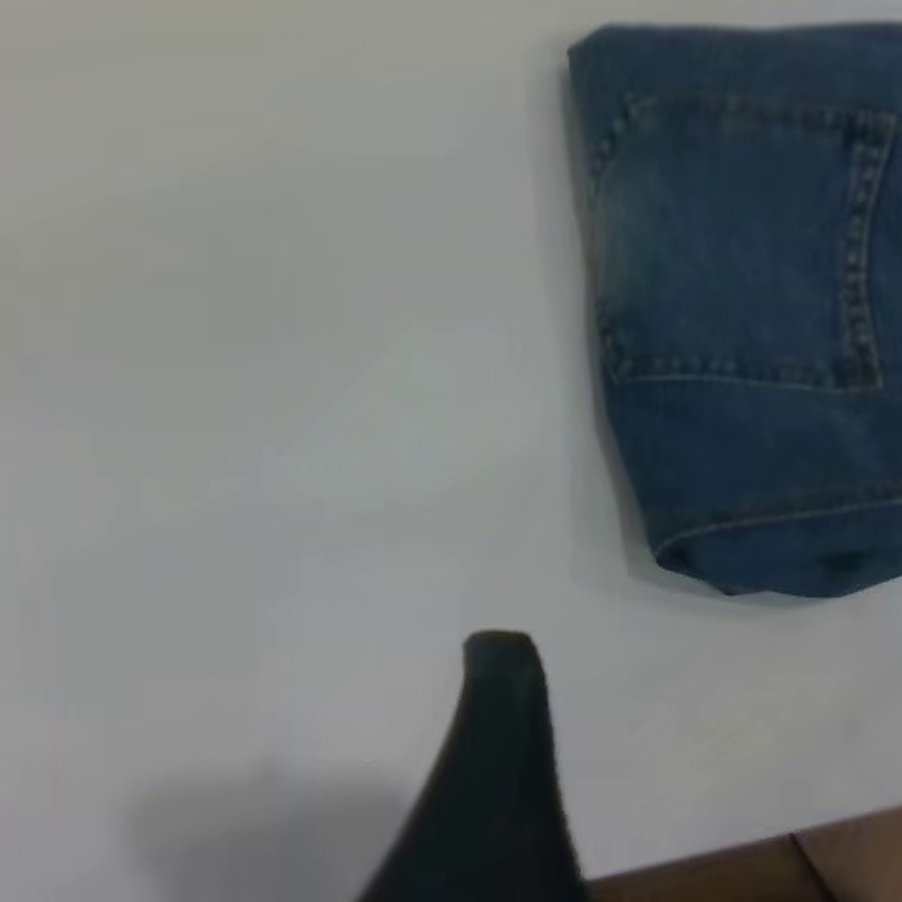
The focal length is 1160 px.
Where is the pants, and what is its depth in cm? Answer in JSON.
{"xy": [803, 295], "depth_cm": 47.8}
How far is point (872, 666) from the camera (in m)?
0.47
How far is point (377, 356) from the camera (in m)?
0.48
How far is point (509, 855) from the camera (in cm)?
8.4
